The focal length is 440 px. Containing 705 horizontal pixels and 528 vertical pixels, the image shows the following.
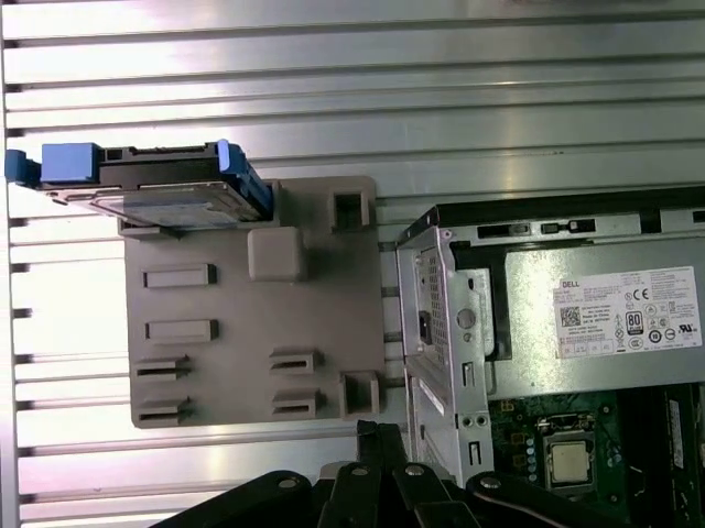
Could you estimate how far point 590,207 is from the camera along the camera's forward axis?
0.218 metres

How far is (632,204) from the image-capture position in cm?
21.8

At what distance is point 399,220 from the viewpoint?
0.385m

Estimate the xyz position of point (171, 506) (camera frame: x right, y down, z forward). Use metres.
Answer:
(-0.156, 0.204, 0.371)

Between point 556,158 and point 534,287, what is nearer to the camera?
point 534,287

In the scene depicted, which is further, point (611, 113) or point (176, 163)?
point (611, 113)

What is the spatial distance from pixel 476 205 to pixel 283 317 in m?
0.210

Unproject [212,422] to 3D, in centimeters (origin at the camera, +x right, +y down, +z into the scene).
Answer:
(-12.0, 13.1, 37.0)

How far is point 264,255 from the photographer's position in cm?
23.6

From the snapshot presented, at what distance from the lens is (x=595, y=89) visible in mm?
394

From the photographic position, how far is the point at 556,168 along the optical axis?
1.279ft

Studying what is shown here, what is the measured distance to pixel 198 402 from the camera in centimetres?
36.9

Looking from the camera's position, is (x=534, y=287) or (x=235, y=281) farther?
(x=235, y=281)

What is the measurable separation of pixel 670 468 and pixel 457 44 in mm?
404

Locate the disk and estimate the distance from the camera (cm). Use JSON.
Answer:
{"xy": [155, 187], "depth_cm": 23.0}

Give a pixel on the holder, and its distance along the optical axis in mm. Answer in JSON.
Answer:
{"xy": [255, 331], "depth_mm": 371}

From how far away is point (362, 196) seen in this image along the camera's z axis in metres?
0.341

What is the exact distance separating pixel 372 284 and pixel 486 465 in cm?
19.4

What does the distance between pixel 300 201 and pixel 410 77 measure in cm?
15.1
